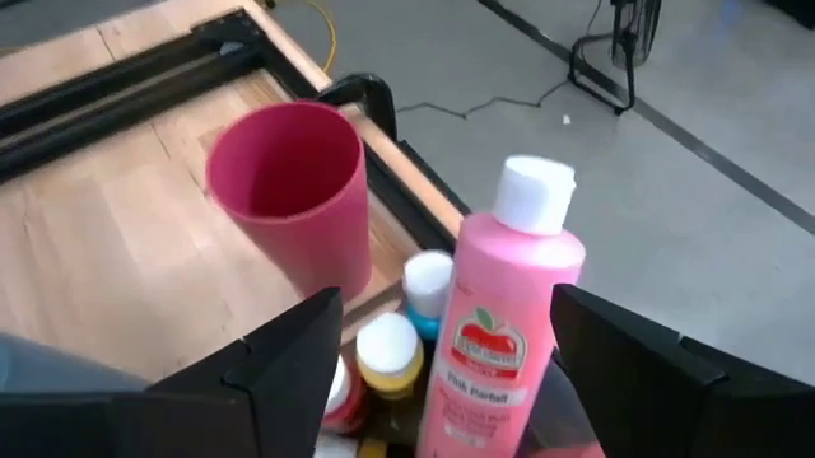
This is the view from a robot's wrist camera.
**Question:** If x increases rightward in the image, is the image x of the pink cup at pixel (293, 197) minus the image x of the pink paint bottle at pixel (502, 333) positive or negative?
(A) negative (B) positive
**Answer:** A

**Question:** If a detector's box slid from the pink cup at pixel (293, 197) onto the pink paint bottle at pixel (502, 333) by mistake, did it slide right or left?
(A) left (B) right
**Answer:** B

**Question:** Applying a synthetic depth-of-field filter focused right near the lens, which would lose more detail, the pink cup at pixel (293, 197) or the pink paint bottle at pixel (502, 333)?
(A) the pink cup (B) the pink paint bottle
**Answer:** A

